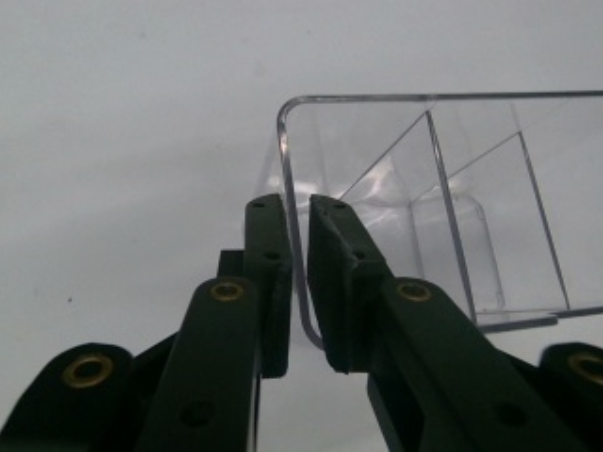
Input: what depth is the spot at pixel [51, 170] at
Answer in millimeters.
Output: 182 mm.
Input: Give me the depth of the spot at pixel [351, 55]. Answer in millimeters.
Output: 232 mm.
Input: Which is closer to the camera if you compare the spot at pixel [174, 119] and the spot at pixel [519, 183]?
Output: The spot at pixel [174, 119].
Input: From where this photo was taken, how far away is the spot at pixel [179, 159], in millimeters?
Output: 196 mm.
Input: Estimate how far the spot at pixel [51, 170] lies from the spot at pixel [174, 119] in the physical scene. Answer in millimeters.
Output: 62 mm.
Input: Determine whether the spot at pixel [81, 298] is located at a distance greater than 380 mm from the camera.
Output: Nope.
Input: How far do you reckon the spot at pixel [351, 55] is from the spot at pixel [176, 95], in millimeters?
Output: 100 mm.
